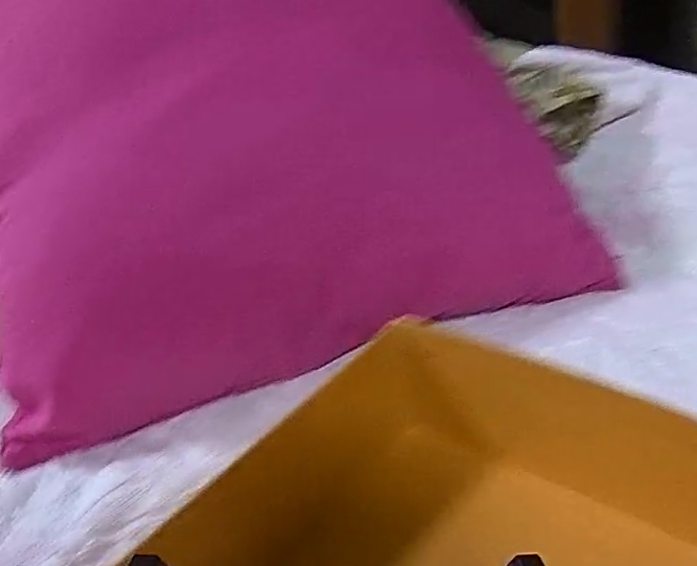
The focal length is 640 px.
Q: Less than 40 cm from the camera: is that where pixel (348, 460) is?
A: Yes.
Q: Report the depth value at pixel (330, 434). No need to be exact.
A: Around 25 cm.
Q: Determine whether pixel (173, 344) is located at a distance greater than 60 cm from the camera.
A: No.
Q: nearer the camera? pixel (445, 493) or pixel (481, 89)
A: Looks like pixel (445, 493).
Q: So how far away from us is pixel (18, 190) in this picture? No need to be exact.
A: It's roughly 29 cm from the lens.
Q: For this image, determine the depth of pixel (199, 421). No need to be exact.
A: About 32 cm.
